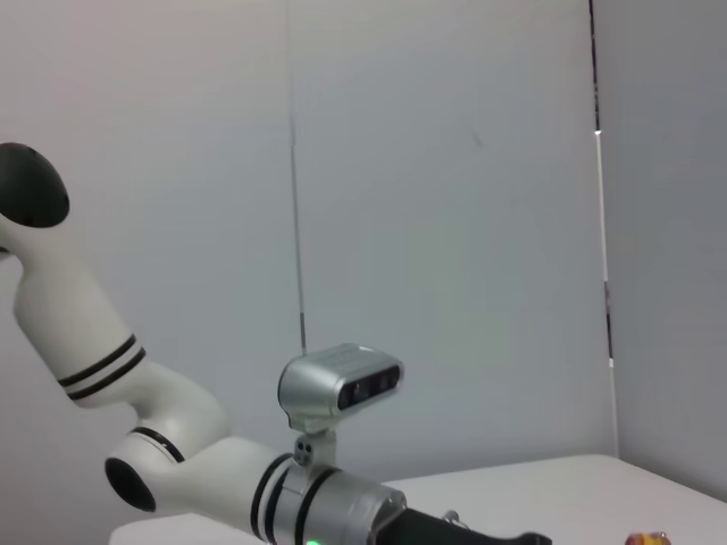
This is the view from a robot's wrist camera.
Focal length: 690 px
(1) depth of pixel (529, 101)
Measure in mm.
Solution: 891
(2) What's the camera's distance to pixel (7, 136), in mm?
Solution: 767
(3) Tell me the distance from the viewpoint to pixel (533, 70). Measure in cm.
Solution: 89.1
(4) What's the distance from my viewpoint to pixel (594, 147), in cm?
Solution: 90.8
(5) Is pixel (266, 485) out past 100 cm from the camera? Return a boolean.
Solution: false
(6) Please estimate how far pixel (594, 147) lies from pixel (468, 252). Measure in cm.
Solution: 22.0
